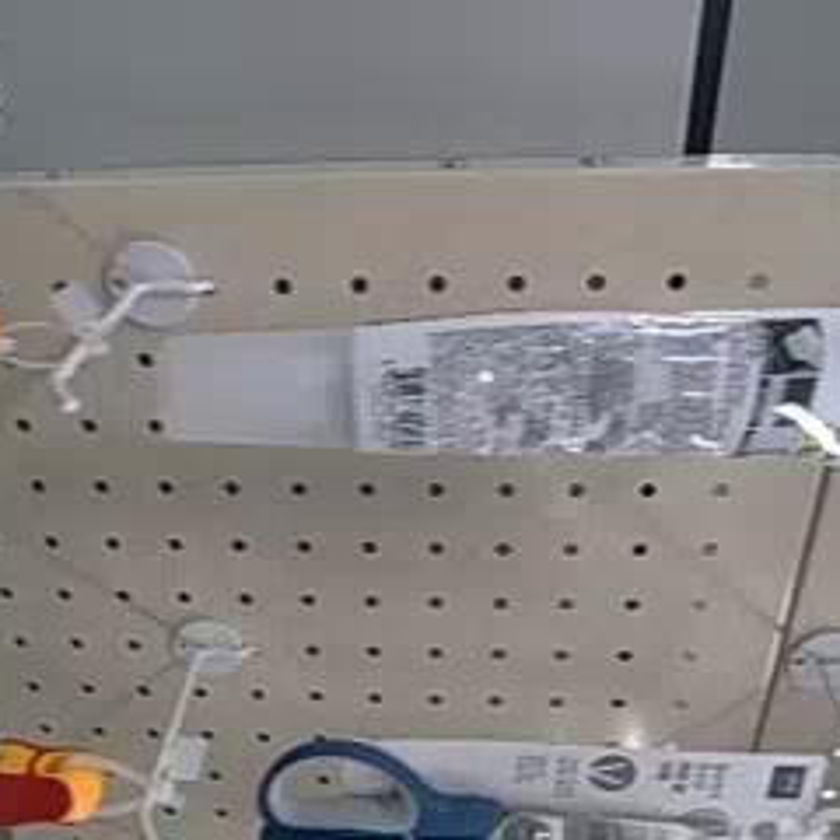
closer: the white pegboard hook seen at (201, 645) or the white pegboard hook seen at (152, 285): the white pegboard hook seen at (152, 285)
